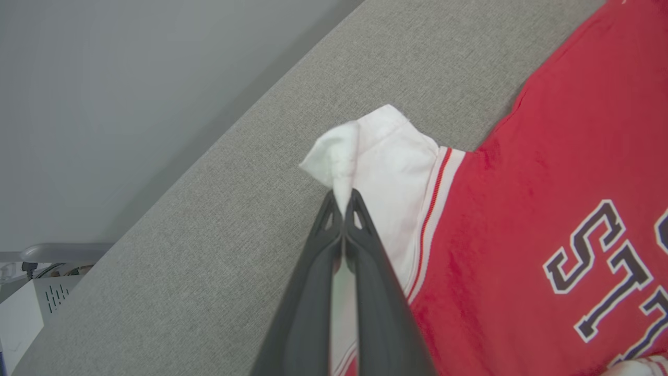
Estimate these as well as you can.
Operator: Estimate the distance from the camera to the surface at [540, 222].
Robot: Estimated at 16.8 centimeters.
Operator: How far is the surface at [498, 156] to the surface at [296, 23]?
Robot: They're about 39.5 centimeters apart.
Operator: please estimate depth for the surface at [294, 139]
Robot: It's 22.5 centimeters away.
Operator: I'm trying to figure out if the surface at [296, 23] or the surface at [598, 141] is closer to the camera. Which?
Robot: That would be the surface at [598, 141].
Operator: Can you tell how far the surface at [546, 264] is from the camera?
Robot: Close to 16.1 centimeters.
